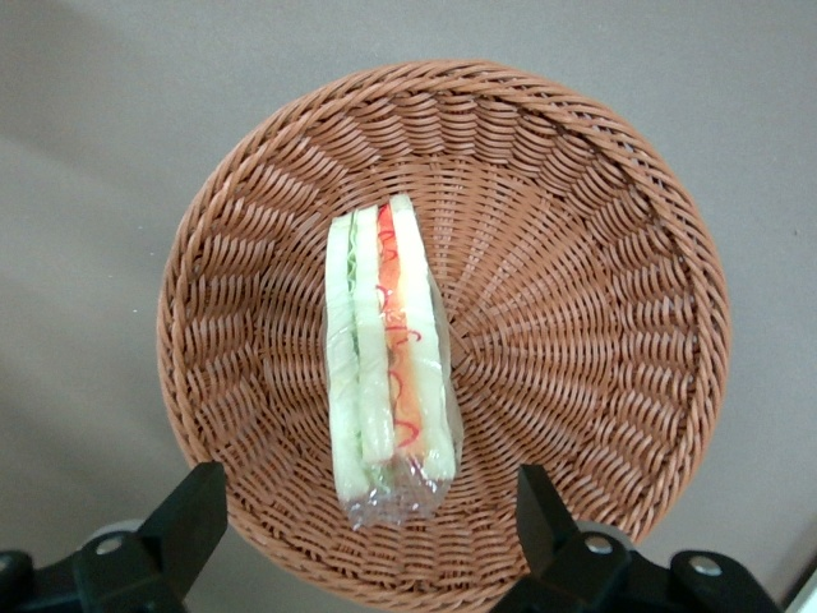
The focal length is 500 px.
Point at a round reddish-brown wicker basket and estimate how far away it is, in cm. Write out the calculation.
Position in the image: (575, 258)
Edges: (184, 450), (697, 212)
Apparent span = √((697 − 184)² + (450 − 212)²) = 566 px
Actual span ≈ 28.9 cm
Depth = focal length × actual span ÷ apparent span = 500 × 28.9 ÷ 566 = 25.5 cm
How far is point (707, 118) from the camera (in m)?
0.279
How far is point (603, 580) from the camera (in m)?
0.093
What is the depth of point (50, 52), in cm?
28.8
